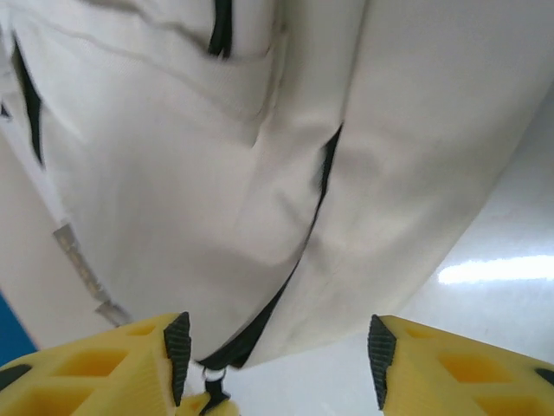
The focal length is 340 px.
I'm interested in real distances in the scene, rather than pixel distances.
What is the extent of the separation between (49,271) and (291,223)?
27.56 inches

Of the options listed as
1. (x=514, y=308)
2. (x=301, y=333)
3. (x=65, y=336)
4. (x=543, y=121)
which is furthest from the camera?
(x=65, y=336)

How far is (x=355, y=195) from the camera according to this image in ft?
0.42

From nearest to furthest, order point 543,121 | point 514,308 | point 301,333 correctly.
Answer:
point 543,121, point 514,308, point 301,333

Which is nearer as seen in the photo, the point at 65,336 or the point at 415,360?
the point at 415,360

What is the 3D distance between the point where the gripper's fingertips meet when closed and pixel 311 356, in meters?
0.14

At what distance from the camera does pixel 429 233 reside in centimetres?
12.1

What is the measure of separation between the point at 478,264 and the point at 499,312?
0.064 ft

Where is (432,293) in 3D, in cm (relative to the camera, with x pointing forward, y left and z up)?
(13.4, -6.2, -3.4)

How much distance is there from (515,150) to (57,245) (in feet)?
2.59

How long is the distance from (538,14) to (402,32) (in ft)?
0.11

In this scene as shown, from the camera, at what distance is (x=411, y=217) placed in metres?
0.12

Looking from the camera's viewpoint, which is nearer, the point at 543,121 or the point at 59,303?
the point at 543,121

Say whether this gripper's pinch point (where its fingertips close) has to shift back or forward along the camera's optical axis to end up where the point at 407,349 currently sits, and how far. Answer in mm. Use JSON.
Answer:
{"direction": "back", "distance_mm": 22}

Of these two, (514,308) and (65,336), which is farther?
(65,336)

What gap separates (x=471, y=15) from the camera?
8.9 cm

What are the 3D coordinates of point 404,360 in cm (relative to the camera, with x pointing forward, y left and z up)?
(7.3, -2.8, -3.3)

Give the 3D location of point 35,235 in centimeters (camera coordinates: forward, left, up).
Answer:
(67.0, 47.8, -5.4)

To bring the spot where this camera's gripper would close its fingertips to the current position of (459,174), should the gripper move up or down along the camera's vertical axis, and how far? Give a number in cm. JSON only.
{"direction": "up", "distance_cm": 4.4}

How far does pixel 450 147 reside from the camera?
0.11m

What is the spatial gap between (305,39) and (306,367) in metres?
0.20

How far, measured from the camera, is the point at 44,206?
26.99 inches

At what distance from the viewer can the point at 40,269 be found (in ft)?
2.18

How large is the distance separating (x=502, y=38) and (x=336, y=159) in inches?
2.42

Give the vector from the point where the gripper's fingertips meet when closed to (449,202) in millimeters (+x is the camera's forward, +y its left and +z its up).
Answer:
(20, -57, 36)

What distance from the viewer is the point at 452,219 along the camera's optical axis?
4.55 inches

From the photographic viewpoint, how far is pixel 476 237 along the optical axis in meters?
0.11
